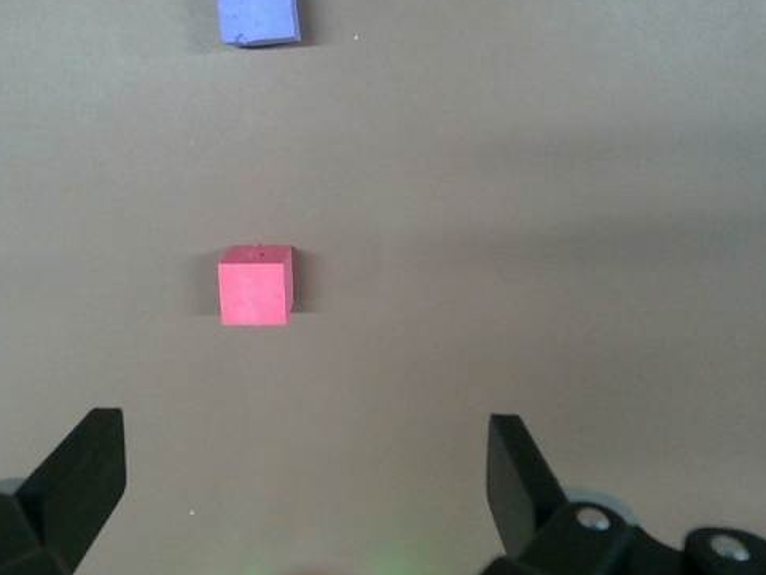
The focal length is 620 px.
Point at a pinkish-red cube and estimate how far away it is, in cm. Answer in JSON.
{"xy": [255, 287], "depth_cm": 55.3}
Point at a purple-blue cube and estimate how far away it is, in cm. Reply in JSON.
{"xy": [258, 3], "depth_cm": 50.0}
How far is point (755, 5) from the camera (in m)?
0.548
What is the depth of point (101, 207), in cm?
59.9
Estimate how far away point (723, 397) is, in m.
0.630
